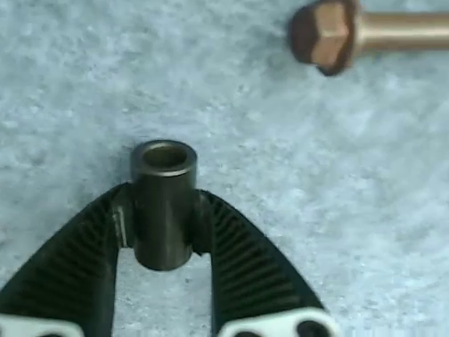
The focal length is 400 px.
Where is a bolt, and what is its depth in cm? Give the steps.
Location: (331, 31)
Edge pixels: (289, 41), (431, 12)
Size in the image = √((431 − 289)² + (41 − 12)²) = 145 px
Real size ≈ 3.5 cm
Depth = focal length × real size ÷ size in the image = 400 × 3.5 ÷ 145 = 9.7 cm
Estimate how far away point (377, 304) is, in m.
0.19
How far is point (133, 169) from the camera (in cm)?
10.9
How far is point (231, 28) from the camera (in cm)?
10.0
